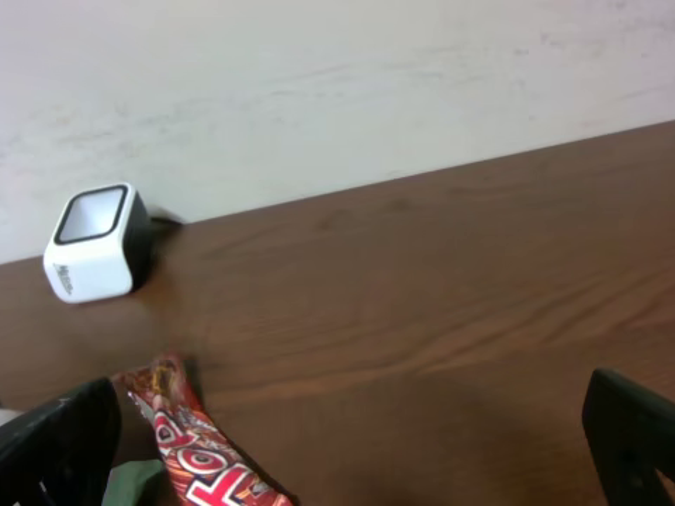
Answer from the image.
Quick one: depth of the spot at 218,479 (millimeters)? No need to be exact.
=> 249 millimeters
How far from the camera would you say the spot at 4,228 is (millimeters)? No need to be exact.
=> 603 millimeters
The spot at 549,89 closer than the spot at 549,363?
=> No
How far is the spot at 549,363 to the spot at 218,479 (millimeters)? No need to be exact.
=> 216 millimeters
